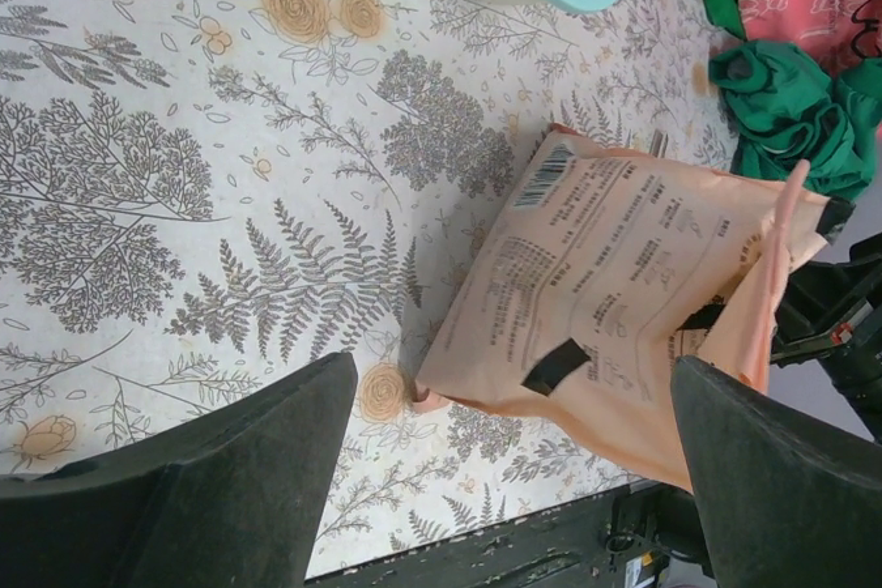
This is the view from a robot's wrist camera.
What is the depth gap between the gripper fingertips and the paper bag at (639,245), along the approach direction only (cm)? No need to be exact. 14 centimetres
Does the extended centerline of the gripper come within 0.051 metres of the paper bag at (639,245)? nope
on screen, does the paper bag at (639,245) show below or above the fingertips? above
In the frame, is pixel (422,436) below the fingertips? yep
